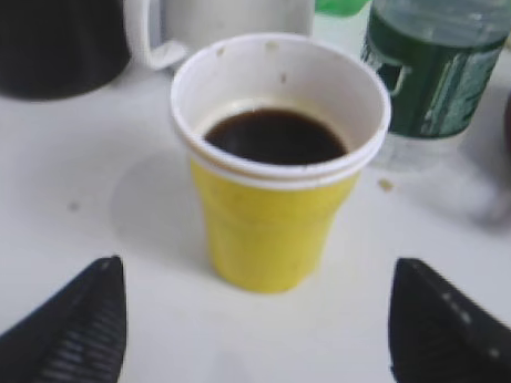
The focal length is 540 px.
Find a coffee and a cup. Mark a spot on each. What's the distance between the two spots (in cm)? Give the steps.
Coffee: at (279, 136), depth ≈ 20.2 cm
Cup: at (269, 214), depth ≈ 17.0 cm
Offset across the image ≈ 2.6 cm
Depth offset = 20.2 - 17.0 = 3.2 cm
Straight-line distance = √(offset across the image² + depth offset²) = √(2.6² + 3.2²) = 4.1 cm
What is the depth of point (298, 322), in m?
0.210
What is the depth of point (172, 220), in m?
0.242
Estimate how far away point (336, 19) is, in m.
0.379
